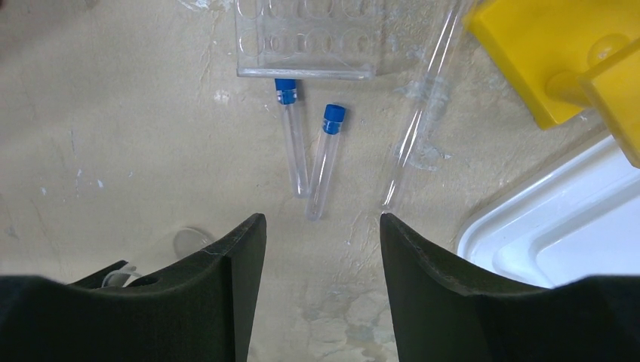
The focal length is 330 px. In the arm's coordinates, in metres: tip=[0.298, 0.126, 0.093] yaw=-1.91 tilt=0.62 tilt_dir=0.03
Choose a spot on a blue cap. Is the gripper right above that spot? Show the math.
Blue cap: pixel (334, 111)
Going straight down, the gripper lands at: (353, 170)
Offset right in the image: about -0.011 m
Offset up in the image: about 0.042 m
Image right, in the arm's axes = (cos(yaw), sin(yaw)) = (cos(-1.91), sin(-1.91)) = (-0.333, -0.943)
Image up, in the arm's axes = (-sin(yaw), cos(yaw)) = (0.943, -0.333)
Move = offset right * image right + offset up * image up = -0.011 * (-0.333, -0.943) + 0.042 * (0.943, -0.333) = (0.043, -0.004) m
New position = tip + move = (0.298, 0.126) + (0.043, -0.004) = (0.341, 0.122) m
Distance to move = sqrt(0.043^2 + (-0.004)^2) = 0.043 m
Lined up (within 0.02 m)? 0.043 >= 0.02, so no
